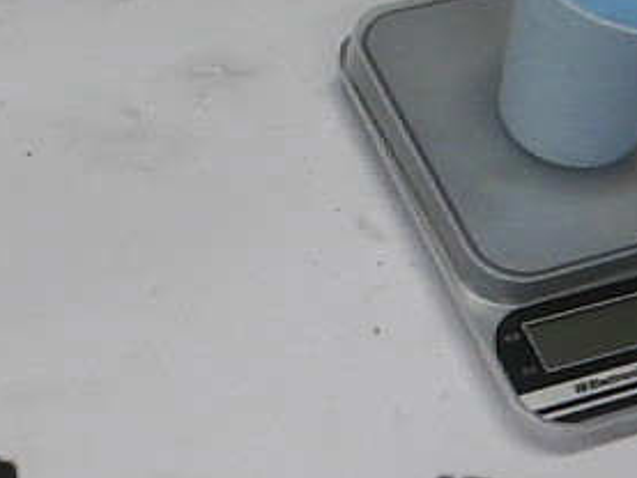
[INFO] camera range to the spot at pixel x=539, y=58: 40 cm
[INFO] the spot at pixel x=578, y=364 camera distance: 41 cm
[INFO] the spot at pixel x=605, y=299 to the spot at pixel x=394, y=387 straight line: 8 cm
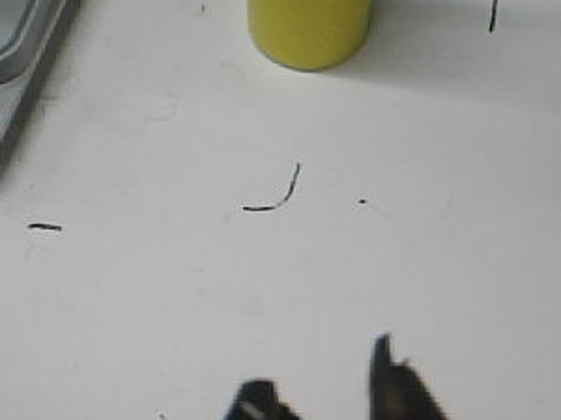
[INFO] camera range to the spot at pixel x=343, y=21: 45 cm
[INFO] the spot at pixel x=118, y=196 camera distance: 44 cm
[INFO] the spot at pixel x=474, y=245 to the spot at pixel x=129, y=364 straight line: 16 cm
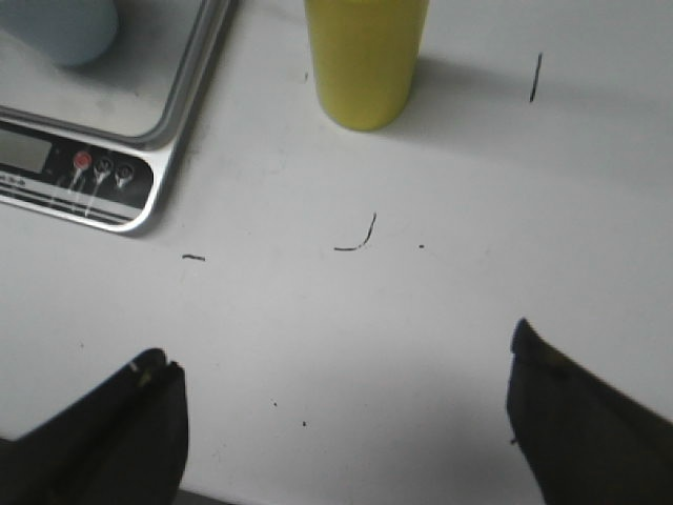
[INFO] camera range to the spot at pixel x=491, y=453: 31 cm
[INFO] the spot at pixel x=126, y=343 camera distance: 32 cm
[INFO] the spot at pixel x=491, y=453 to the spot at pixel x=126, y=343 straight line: 23 cm
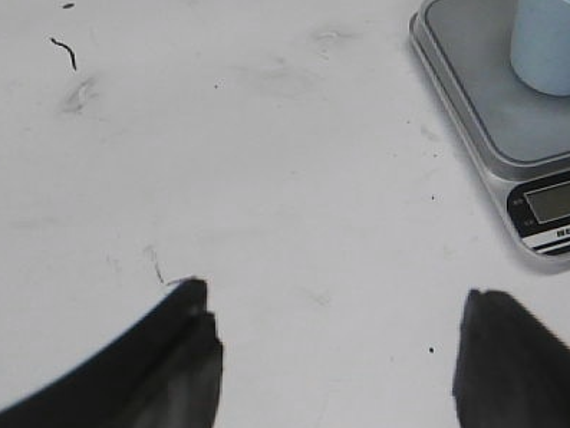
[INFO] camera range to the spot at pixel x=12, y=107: 47 cm
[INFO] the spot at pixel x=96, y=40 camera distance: 50 cm
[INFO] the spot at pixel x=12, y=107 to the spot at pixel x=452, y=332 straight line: 31 cm
